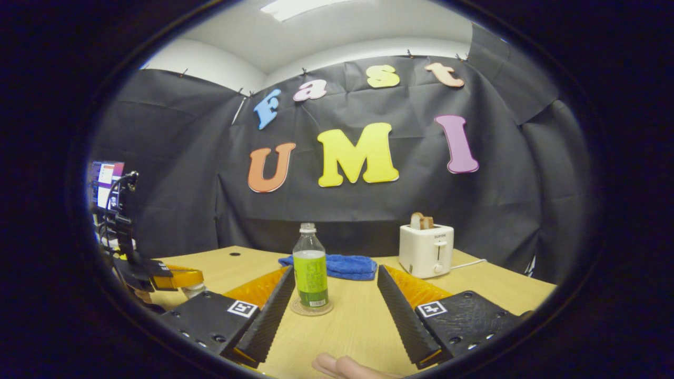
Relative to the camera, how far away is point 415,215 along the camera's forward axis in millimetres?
518

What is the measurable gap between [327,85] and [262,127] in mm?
557

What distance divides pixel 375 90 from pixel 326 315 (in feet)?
3.627

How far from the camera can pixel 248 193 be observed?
3.009 ft

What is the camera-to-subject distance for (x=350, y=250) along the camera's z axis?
0.691m

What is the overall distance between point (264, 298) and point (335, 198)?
0.653m

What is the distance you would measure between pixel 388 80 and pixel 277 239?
119.9 centimetres

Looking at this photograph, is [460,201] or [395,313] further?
[460,201]

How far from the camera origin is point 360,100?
2.585 ft

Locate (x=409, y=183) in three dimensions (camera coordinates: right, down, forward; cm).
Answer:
(28.1, -4.7, 62.8)

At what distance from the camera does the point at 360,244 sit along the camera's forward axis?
67.7 centimetres

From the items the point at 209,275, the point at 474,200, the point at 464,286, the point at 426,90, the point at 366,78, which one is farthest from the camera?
the point at 366,78

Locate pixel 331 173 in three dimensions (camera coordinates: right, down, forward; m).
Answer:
(-0.035, -0.103, 0.759)

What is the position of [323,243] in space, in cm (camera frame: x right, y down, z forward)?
(-7.0, 25.2, 72.5)

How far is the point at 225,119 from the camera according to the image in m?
1.072

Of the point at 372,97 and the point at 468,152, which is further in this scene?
the point at 372,97

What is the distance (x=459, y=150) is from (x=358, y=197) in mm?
499

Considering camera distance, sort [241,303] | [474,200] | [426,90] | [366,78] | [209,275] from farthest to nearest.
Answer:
[366,78]
[426,90]
[474,200]
[209,275]
[241,303]

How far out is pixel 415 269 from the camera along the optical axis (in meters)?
0.396

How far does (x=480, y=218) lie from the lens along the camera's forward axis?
0.498 metres

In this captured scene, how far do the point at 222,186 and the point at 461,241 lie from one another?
4.779ft

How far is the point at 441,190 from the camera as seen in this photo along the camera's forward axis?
1.883ft

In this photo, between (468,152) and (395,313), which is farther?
(468,152)
